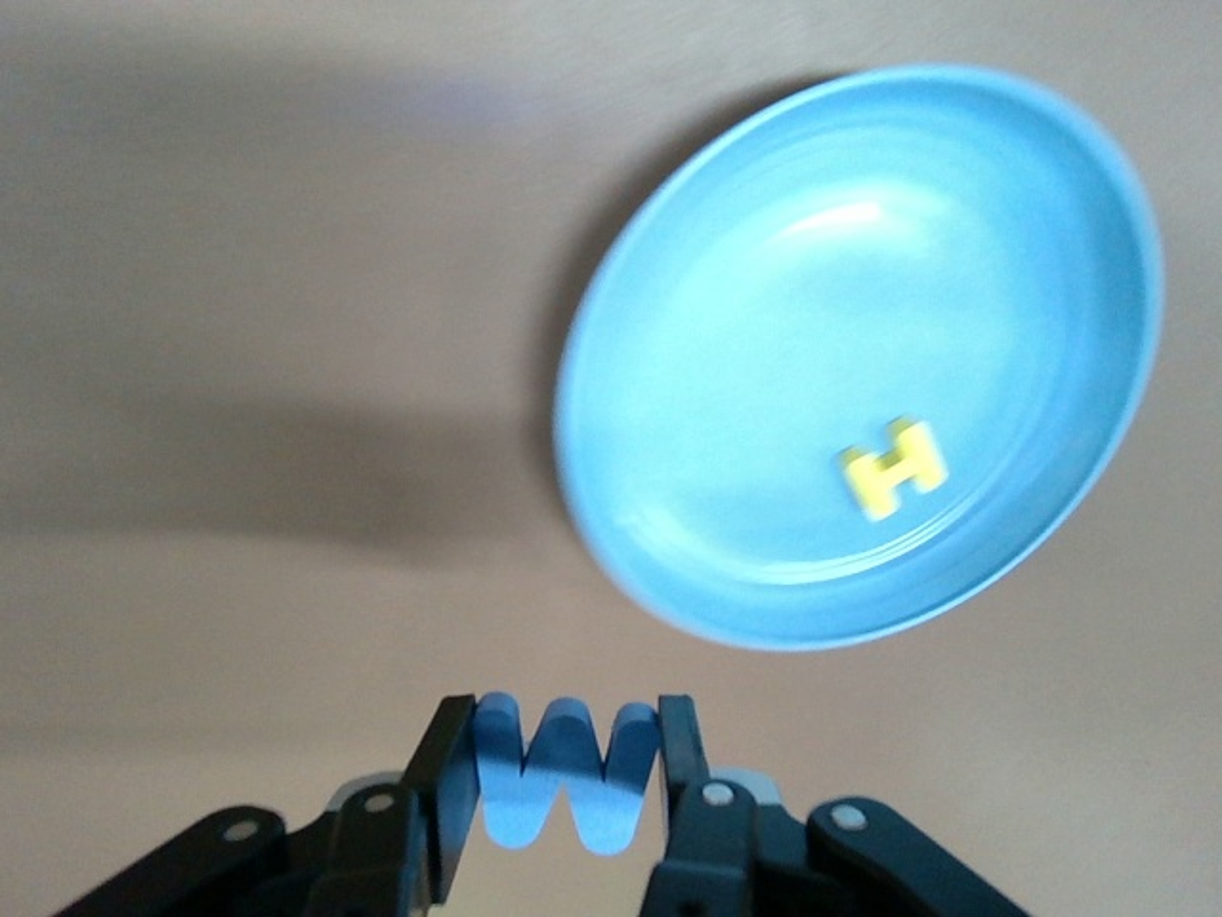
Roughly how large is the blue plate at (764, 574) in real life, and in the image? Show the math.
Real size ≈ 19.4 cm
Edges: (594, 552), (1125, 162)
Size in the image = √((1125 − 594)² + (552 − 162)²) = 659 px
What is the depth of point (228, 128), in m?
0.19
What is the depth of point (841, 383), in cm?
25.2
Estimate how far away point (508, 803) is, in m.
0.15
